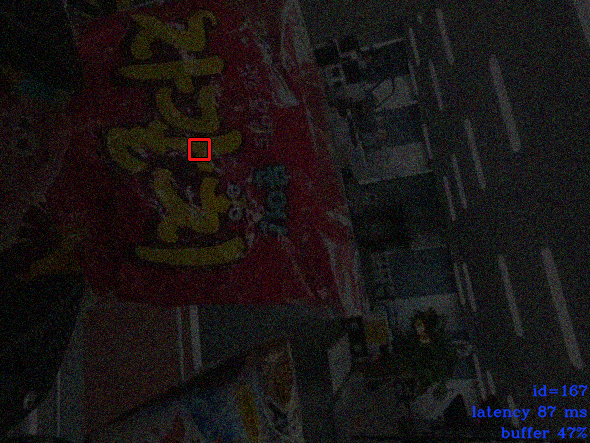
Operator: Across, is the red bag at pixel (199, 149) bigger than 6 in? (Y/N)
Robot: N
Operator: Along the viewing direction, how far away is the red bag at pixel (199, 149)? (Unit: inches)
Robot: 6.3 in
